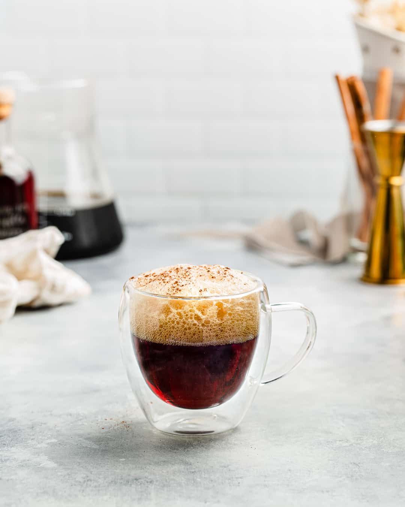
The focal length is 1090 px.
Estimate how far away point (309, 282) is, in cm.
94.1
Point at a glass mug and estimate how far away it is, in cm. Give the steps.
Pixel: (196, 366)
Edges: (126, 369), (316, 332)
Span in pixels = √((316 - 126)² + (369 - 332)²) = 194 px
True span ≈ 11.2 cm
Distance from the camera = focal length · true span / span in pixels = 1090 · 11.2 / 194 = 62.9 cm
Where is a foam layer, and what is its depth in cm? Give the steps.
Pixel: (197, 311)
Edges: (130, 305), (259, 308)
Span in pixels = √((259 - 130)² + (308 - 305)²) = 129 px
True span ≈ 7.3 cm
Distance from the camera = focal length · true span / span in pixels = 1090 · 7.3 / 129 = 61.7 cm
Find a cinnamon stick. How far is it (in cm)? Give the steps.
Pixel: (358, 144)
Edges: (351, 80), (365, 240)
Span in pixels = √((365 - 351)² + (240 - 80)²) = 161 px
True span ≈ 14.5 cm
Distance from the camera = focal length · true span / span in pixels = 1090 · 14.5 / 161 = 98.2 cm
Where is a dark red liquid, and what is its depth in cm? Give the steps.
Pixel: (194, 370)
Edges: (140, 368), (247, 371)
Span in pixels = √((247 - 140)² + (371 - 368)²) = 107 px
True span ≈ 6.1 cm
Distance from the camera = focal length · true span / span in pixels = 1090 · 6.1 / 107 = 62.1 cm
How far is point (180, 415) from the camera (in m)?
0.646
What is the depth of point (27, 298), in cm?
83.6
